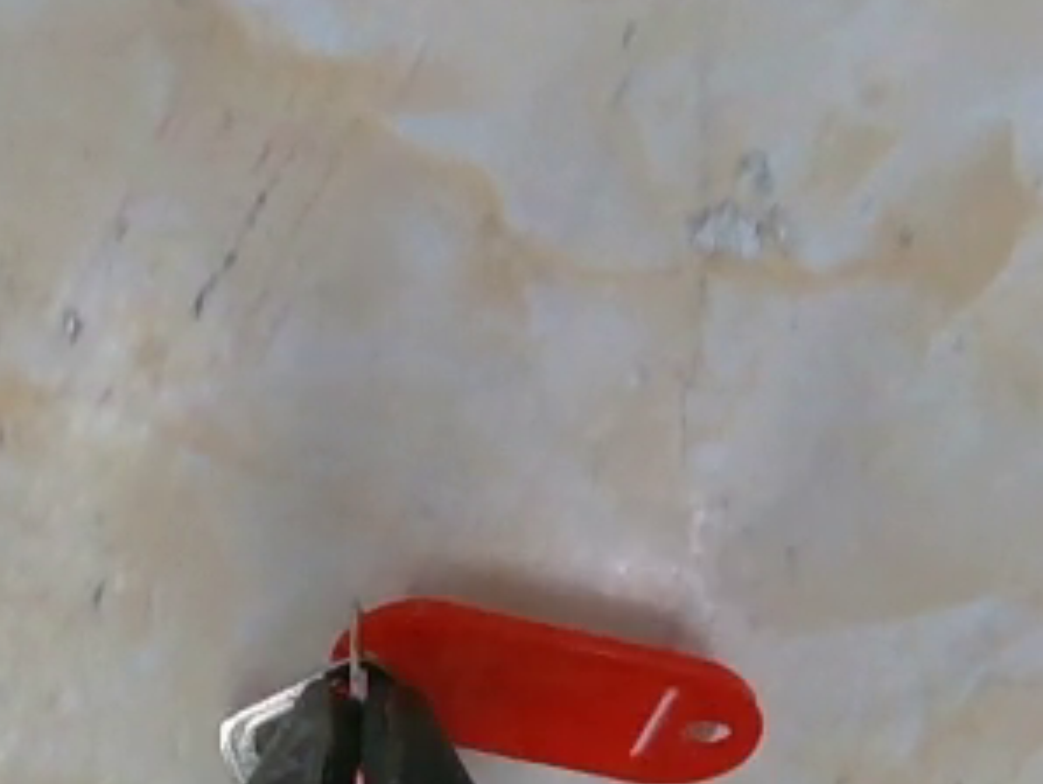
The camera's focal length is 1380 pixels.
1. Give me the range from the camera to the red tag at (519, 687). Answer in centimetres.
Looks like 15.6 cm.
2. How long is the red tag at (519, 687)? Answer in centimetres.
Around 4.7 cm long.
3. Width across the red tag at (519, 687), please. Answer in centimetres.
It measures about 1.6 cm.
